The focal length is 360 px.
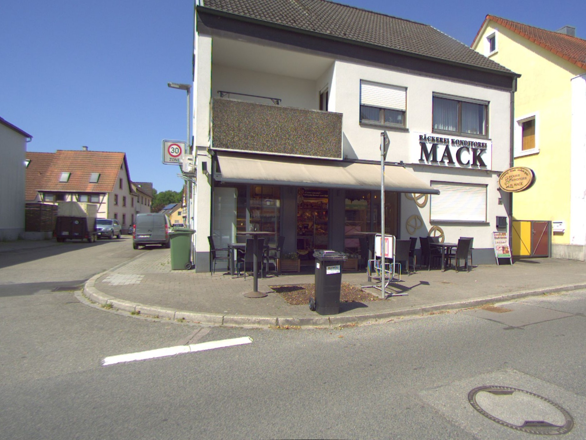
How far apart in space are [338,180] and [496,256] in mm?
7377

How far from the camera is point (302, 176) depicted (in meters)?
8.74

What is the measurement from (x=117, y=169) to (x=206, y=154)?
43.0 metres

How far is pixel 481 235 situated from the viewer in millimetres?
12163

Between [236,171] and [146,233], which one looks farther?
[146,233]

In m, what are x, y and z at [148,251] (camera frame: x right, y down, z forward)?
(-6.28, 1.31, 16.13)

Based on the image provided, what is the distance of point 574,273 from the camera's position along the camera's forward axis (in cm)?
979

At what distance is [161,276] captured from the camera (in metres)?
8.38

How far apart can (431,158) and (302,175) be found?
16.5 ft

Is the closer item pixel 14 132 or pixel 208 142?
pixel 208 142

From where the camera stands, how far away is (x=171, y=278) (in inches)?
321

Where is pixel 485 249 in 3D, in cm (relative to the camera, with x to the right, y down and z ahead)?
(675, 98, 1226)

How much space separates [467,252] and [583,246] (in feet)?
21.6

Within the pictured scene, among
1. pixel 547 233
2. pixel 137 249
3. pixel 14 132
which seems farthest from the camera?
pixel 14 132

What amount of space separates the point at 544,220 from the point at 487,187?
15.8 feet

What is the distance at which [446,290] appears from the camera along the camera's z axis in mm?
7255

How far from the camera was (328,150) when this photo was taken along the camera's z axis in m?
9.87

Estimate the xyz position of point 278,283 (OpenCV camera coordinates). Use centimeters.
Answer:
(-31, 132, 785)

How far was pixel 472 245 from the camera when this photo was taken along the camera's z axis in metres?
12.1

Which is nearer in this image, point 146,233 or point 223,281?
point 223,281

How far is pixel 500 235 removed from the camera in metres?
12.2

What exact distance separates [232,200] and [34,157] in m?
47.6

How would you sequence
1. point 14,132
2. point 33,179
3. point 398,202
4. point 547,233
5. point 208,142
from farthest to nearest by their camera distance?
point 33,179 → point 14,132 → point 547,233 → point 398,202 → point 208,142
